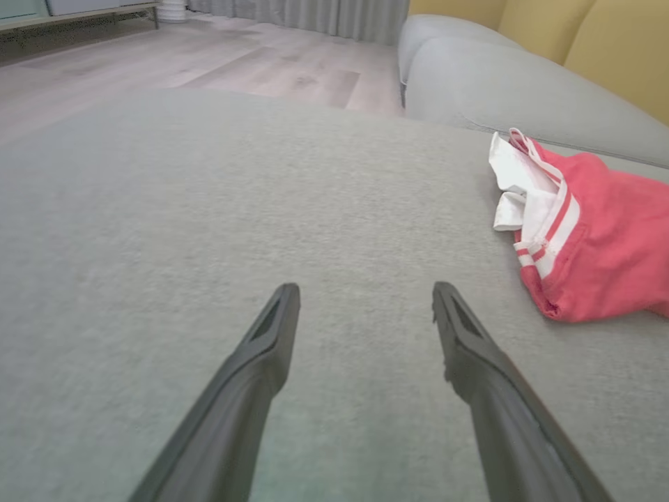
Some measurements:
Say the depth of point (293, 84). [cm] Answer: It's roughly 179.0 cm from the lens.
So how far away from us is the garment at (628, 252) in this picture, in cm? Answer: It's roughly 16.9 cm from the lens.
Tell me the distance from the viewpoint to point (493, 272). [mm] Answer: 187 mm or so.
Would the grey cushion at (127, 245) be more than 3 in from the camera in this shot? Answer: yes
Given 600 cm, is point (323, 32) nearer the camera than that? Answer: yes
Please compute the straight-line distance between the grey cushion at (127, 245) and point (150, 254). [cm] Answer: Estimated: 1.6 cm.
